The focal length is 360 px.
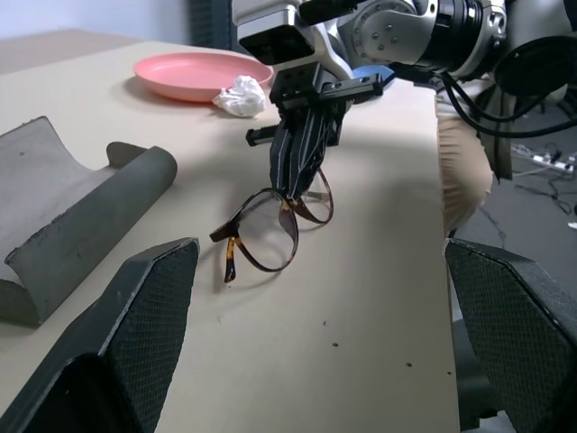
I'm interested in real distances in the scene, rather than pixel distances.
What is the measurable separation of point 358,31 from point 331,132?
0.099 metres

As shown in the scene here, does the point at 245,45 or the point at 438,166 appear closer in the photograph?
the point at 245,45

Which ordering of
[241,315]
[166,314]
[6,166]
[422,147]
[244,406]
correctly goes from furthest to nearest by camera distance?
[422,147]
[6,166]
[241,315]
[244,406]
[166,314]

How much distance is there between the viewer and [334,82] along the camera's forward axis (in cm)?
26.7

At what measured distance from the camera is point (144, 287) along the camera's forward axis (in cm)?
6.9

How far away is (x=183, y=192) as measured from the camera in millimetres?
286

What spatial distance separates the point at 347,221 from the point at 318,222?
2.3cm

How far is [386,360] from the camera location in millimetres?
175

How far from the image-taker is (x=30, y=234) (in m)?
0.231

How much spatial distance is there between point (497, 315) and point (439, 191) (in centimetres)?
26.4

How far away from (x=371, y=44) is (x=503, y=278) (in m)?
0.279

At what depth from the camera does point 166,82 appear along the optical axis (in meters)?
0.505

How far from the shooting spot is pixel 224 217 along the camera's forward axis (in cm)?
25.9

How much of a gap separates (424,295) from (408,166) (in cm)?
17.7

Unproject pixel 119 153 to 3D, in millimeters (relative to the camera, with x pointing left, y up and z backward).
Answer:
(137, 53, -287)

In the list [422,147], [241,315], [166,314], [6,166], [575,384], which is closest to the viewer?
[575,384]

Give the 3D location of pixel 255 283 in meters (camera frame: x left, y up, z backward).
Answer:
(0.019, -0.039, -0.211)

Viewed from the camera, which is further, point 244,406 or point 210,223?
point 210,223

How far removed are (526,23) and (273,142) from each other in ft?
0.756

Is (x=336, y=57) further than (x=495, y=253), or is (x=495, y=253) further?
(x=336, y=57)

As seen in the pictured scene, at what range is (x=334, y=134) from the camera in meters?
0.275

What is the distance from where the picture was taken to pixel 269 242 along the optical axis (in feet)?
0.793

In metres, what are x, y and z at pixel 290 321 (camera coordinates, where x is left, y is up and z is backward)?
(-0.001, -0.055, -0.191)
